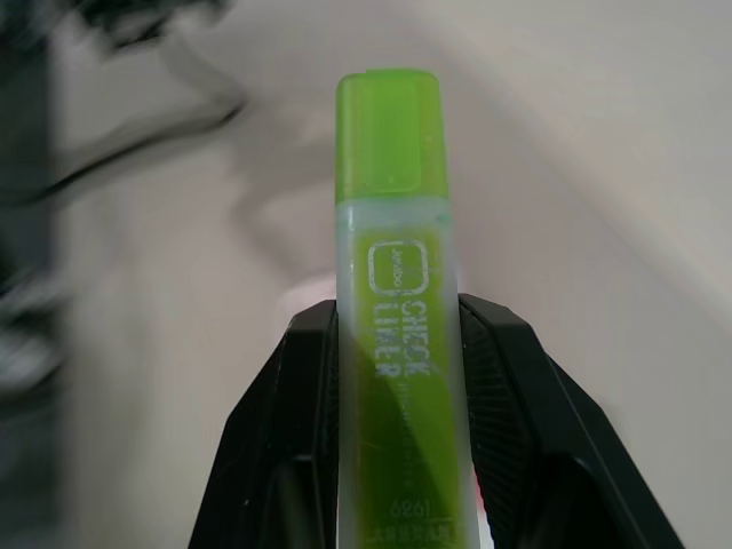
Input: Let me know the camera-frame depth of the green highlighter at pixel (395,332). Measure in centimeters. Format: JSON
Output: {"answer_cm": 8.4}
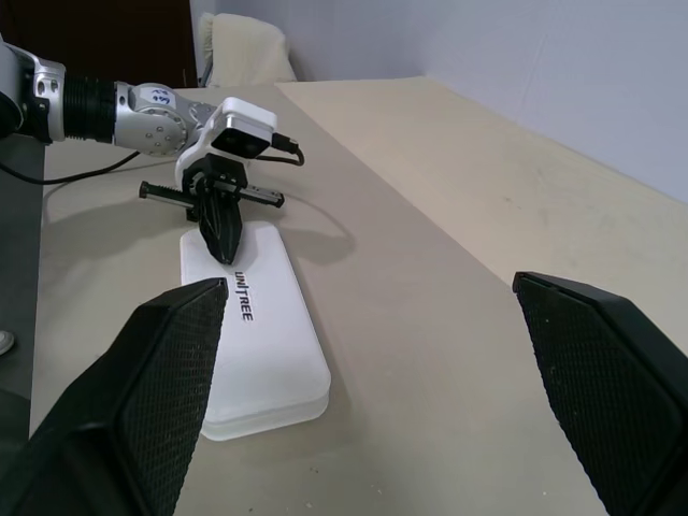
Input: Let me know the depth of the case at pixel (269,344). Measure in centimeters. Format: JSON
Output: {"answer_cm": 29.5}
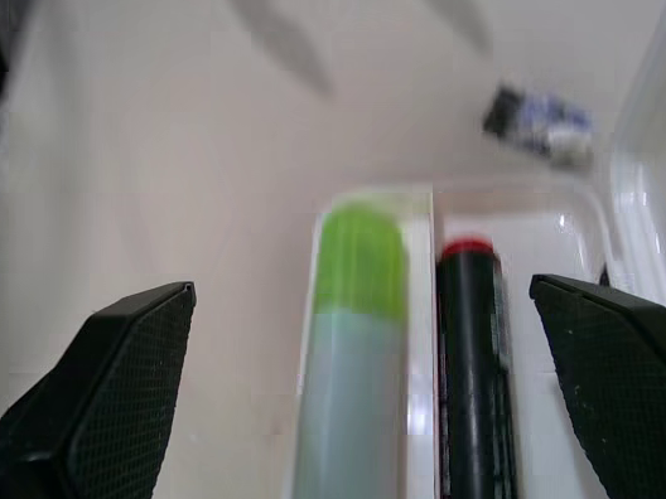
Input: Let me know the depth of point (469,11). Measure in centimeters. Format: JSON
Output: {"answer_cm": 21.5}
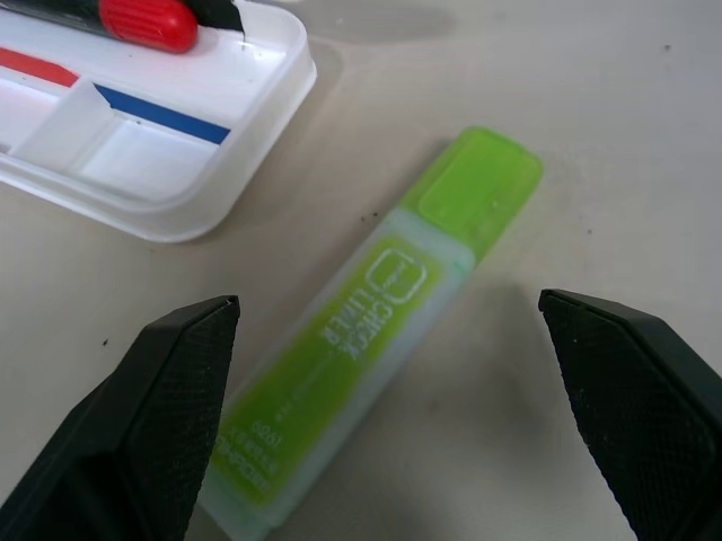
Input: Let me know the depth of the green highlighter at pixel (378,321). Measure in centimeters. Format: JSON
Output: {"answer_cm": 9.8}
